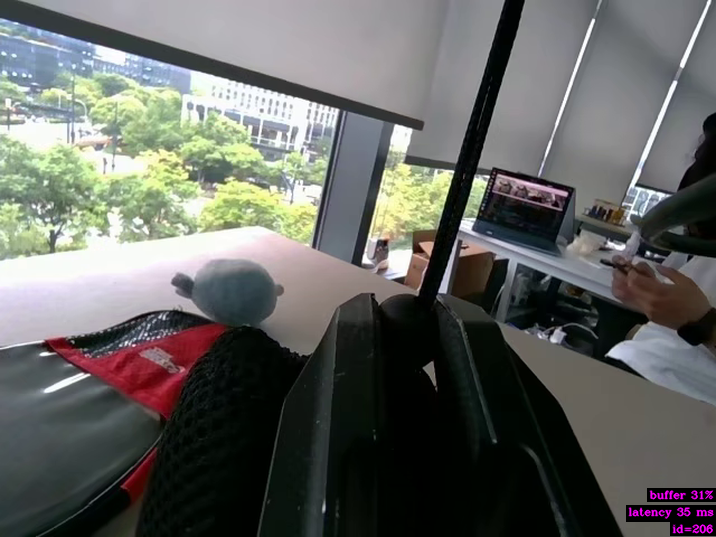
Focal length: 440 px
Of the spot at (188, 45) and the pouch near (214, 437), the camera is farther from the spot at (188, 45).
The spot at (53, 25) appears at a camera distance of 18in.
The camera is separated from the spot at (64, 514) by 9in.
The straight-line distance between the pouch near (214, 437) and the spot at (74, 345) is 12in.
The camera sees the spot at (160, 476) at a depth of 3in.
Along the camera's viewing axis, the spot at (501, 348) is 3in out.
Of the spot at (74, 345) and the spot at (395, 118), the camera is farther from the spot at (395, 118).
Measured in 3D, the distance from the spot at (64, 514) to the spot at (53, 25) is 18in.
